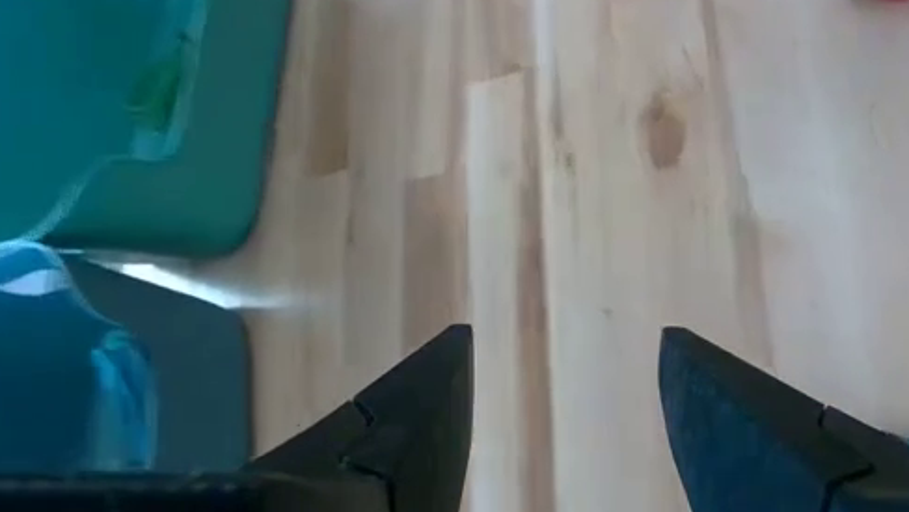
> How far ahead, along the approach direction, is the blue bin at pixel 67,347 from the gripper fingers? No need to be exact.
27 cm
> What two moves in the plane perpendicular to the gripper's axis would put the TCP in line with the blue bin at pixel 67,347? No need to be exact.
32 cm left, 14 cm down
